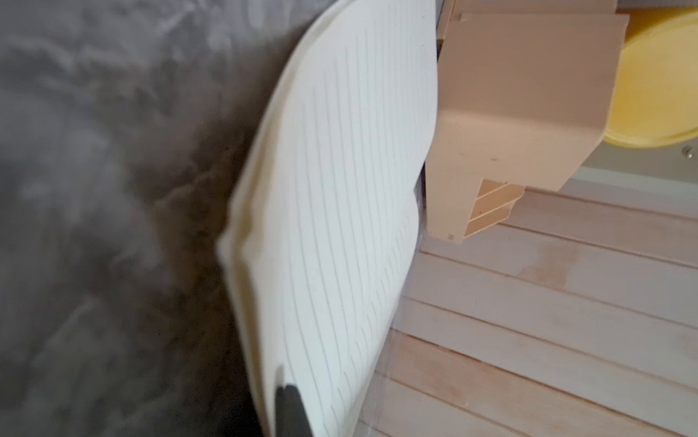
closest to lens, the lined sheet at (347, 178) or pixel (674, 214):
The lined sheet at (347, 178).
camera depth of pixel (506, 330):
56.0 cm.
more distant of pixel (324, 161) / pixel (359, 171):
Pixel (359, 171).
